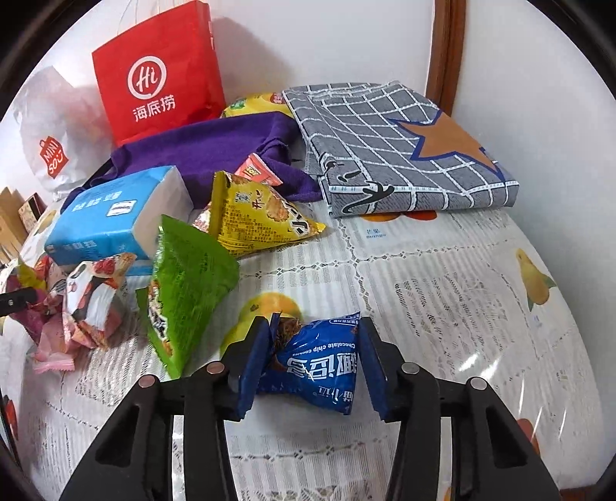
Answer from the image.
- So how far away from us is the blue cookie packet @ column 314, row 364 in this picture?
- ~97 mm
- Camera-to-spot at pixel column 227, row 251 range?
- ~144 mm
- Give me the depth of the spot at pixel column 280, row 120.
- ~292 mm
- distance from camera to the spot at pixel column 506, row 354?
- ~115 mm
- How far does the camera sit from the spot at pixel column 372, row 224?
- ~197 mm
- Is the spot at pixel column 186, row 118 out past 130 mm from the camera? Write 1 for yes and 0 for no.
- 1
